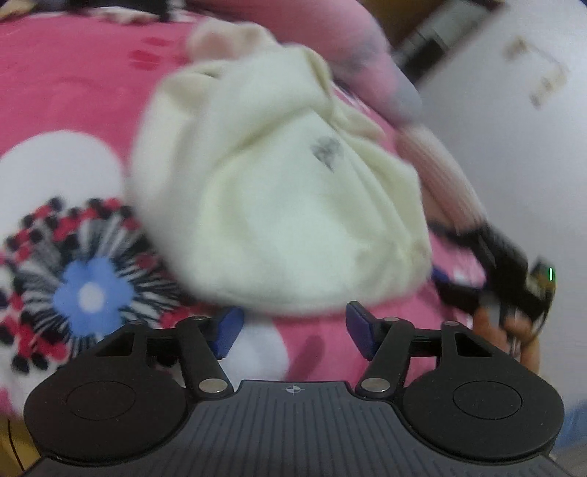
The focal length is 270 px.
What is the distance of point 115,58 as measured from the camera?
21.6 centimetres

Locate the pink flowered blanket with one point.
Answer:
(66, 92)

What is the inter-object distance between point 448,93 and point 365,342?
81.31 inches

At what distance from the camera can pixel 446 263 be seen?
456 mm

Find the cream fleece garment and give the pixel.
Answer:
[279,191]

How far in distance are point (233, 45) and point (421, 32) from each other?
2.816 meters

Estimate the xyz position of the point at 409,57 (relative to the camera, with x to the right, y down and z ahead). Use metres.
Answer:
(1.114, -1.786, 2.074)

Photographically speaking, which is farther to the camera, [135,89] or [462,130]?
[462,130]

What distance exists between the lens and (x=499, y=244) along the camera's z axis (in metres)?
0.226

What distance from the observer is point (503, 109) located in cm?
116.4

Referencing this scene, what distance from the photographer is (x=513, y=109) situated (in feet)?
3.615

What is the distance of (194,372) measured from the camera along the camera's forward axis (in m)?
0.065

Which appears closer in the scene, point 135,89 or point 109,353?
point 109,353

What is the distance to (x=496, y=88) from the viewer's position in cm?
119.1

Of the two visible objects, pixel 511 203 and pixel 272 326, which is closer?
pixel 272 326

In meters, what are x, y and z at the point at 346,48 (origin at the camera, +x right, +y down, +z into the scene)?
(0.152, -0.566, 0.657)

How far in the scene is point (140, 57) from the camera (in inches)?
9.77

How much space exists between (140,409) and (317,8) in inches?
31.15

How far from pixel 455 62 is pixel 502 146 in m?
0.844
